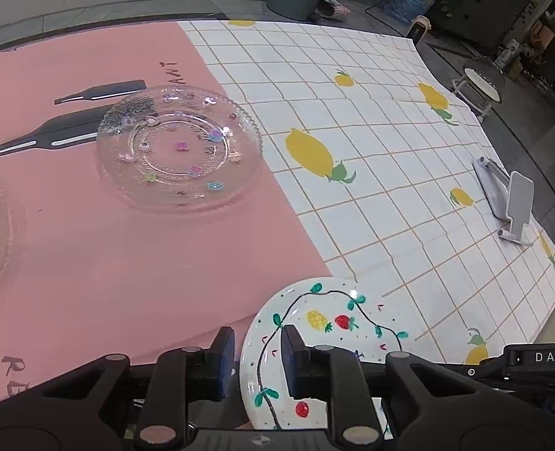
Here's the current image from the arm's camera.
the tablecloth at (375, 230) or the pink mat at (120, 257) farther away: tablecloth
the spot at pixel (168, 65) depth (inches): 14.0
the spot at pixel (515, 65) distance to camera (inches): 101.5
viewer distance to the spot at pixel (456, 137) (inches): 19.2
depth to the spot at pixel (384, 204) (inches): 13.3
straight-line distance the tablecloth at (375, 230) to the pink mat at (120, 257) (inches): 8.7
